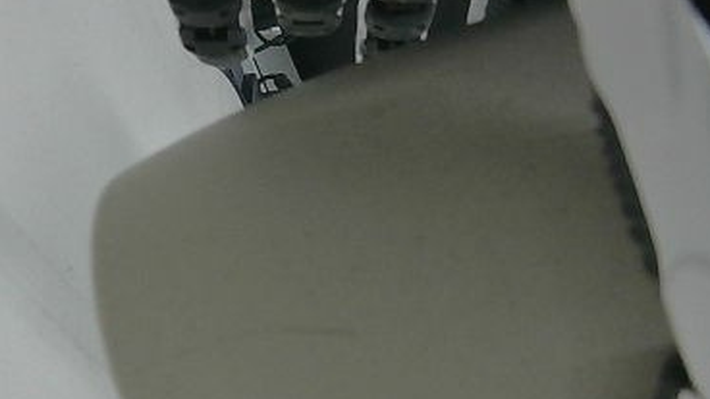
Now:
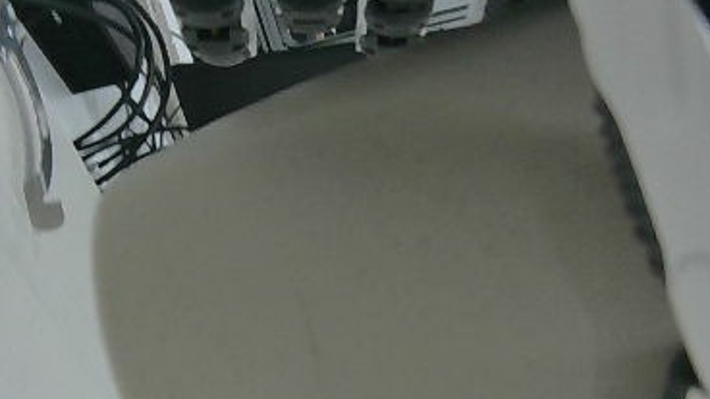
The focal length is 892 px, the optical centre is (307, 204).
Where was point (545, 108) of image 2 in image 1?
moved
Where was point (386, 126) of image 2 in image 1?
moved
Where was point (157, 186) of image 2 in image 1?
moved
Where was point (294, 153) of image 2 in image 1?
moved
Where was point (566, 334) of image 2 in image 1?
moved
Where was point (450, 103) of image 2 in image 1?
moved
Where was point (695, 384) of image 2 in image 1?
on the gripper
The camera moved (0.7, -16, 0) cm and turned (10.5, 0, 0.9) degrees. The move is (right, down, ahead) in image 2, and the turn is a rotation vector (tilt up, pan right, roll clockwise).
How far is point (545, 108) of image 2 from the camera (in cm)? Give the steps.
Match in image 1: it moved, so can't triangulate
Depth by eye ≈ 10.8 cm
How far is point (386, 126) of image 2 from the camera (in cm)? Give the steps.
Match in image 1: it moved, so can't triangulate
Depth by eye ≈ 11.5 cm
